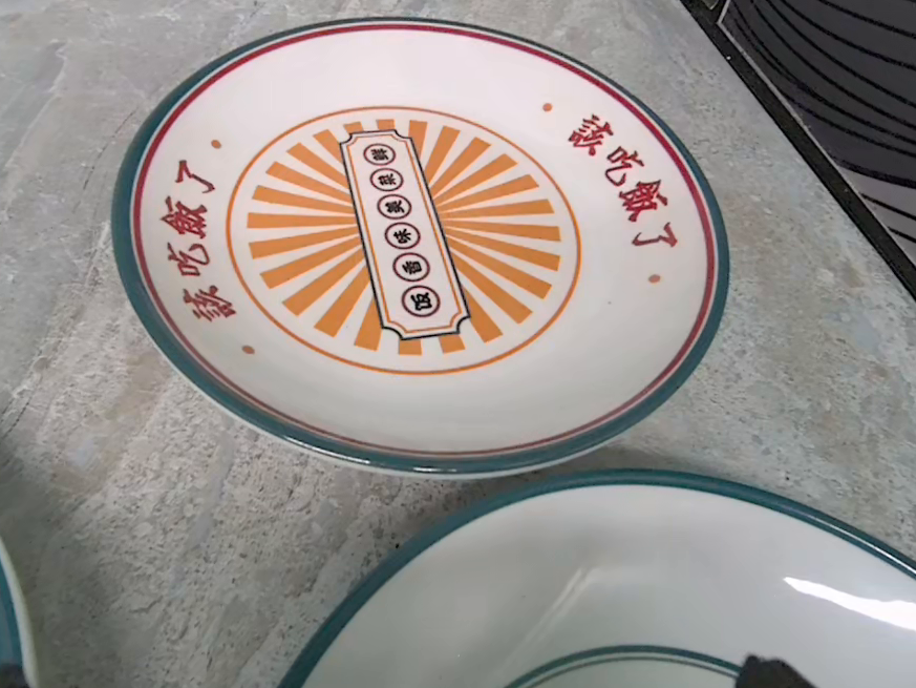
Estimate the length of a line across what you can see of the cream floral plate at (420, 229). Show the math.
Actual size ≈ 19.0 cm
Edge pixels: (115, 212), (725, 280)
Size in the image = √((725 − 115)² + (280 − 212)²) = 614 px
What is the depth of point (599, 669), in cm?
16.2
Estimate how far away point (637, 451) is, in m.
0.205
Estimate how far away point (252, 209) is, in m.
0.249
